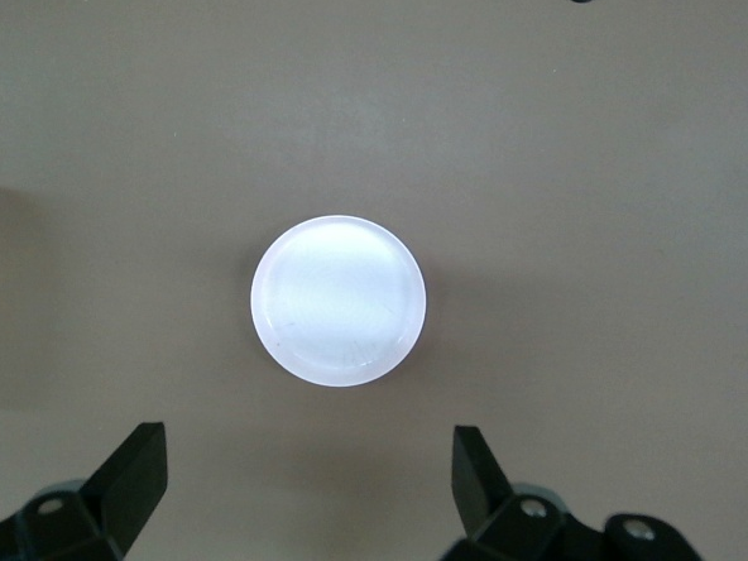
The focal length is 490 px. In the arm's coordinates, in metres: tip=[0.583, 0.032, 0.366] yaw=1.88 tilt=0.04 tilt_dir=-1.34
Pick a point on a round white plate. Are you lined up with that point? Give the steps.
Round white plate: at (339, 286)
Spot straight below the gripper: (348, 277)
Error right in the image ≈ -0.010 m
Error up in the image ≈ -0.009 m
Image right, in the arm's axes = (cos(yaw), sin(yaw)) = (cos(1.88), sin(1.88)) = (-0.304, 0.953)
Image up, in the arm's axes = (-sin(yaw), cos(yaw)) = (-0.953, -0.304)
Move = error right * image right + error up * image up = -0.010 * (-0.304, 0.953) + (-0.009) * (-0.953, -0.304) = (0.012, -0.007) m
New position = tip + move = (0.583, 0.032) + (0.012, -0.007) = (0.595, 0.025) m
Length of the move = sqrt(0.012^2 + (-0.007)^2) = 0.014 m
Lined up (within 0.02 m)? 0.014 < 0.02, so yes
